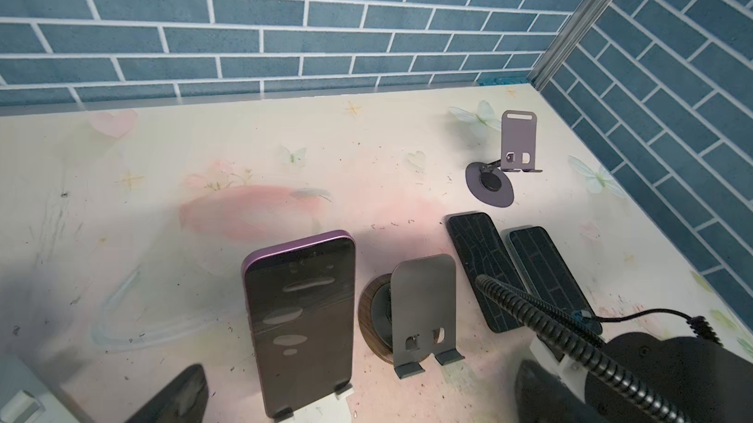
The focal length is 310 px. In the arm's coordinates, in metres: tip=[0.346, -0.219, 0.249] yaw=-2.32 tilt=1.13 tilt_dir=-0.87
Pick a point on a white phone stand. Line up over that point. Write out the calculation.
White phone stand: at (315, 421)
Going straight down, the gripper lands at: (300, 413)
Gap right in the picture ≈ 0.018 m
Gap up in the picture ≈ -0.003 m
Picture right, in the arm's axes = (cos(yaw), sin(yaw)) = (cos(-2.32), sin(-2.32)) = (-0.681, -0.732)
Picture up, in the arm's axes = (-sin(yaw), cos(yaw)) = (0.732, -0.681)
Move = gap right * picture right + gap up * picture up = 0.018 * (-0.681, -0.732) + (-0.003) * (0.732, -0.681) = (-0.014, -0.011) m
Goal = tip + move = (0.346, -0.219) + (-0.014, -0.011) = (0.332, -0.230) m
Distance to move = sqrt((-0.014)^2 + (-0.011)^2) = 0.018 m
Lined up already (within 0.02 m)? 0.018 < 0.02, so yes
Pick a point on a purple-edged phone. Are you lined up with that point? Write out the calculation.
Purple-edged phone: at (301, 314)
Going straight down, the gripper lands at: (300, 413)
Gap right in the picture ≈ -0.013 m
Gap up in the picture ≈ 0.045 m
Picture right, in the arm's axes = (cos(yaw), sin(yaw)) = (cos(-2.32), sin(-2.32)) = (-0.681, -0.732)
Picture up, in the arm's axes = (-sin(yaw), cos(yaw)) = (0.732, -0.681)
Move = gap right * picture right + gap up * picture up = -0.013 * (-0.681, -0.732) + 0.045 * (0.732, -0.681) = (0.042, -0.021) m
Goal = tip + move = (0.346, -0.219) + (0.042, -0.021) = (0.388, -0.240) m
Distance to move = sqrt(0.042^2 + (-0.021)^2) = 0.047 m
Lined up (within 0.02 m)? 0.047 >= 0.02, so no
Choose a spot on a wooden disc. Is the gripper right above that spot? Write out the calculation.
Wooden disc: at (369, 325)
Going straight down, the gripper lands at: (300, 413)
Gap right in the picture ≈ 0.067 m
Gap up in the picture ≈ 0.075 m
Picture right, in the arm's axes = (cos(yaw), sin(yaw)) = (cos(-2.32), sin(-2.32)) = (-0.681, -0.732)
Picture up, in the arm's axes = (-sin(yaw), cos(yaw)) = (0.732, -0.681)
Move = gap right * picture right + gap up * picture up = 0.067 * (-0.681, -0.732) + 0.075 * (0.732, -0.681) = (0.009, -0.100) m
Goal = tip + move = (0.346, -0.219) + (0.009, -0.100) = (0.355, -0.319) m
Distance to move = sqrt(0.009^2 + (-0.100)^2) = 0.100 m
Lined up (within 0.02 m)? 0.100 >= 0.02, so no
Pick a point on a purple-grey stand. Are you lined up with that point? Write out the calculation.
Purple-grey stand: at (518, 142)
Going straight down, the gripper lands at: (300, 413)
Gap right in the picture ≈ 0.265 m
Gap up in the picture ≈ 0.297 m
Picture right, in the arm's axes = (cos(yaw), sin(yaw)) = (cos(-2.32), sin(-2.32)) = (-0.681, -0.732)
Picture up, in the arm's axes = (-sin(yaw), cos(yaw)) = (0.732, -0.681)
Move = gap right * picture right + gap up * picture up = 0.265 * (-0.681, -0.732) + 0.297 * (0.732, -0.681) = (0.037, -0.396) m
Goal = tip + move = (0.346, -0.219) + (0.037, -0.396) = (0.383, -0.615) m
Distance to move = sqrt(0.037^2 + (-0.396)^2) = 0.398 m
Lined up (within 0.02 m)? 0.398 >= 0.02, so no
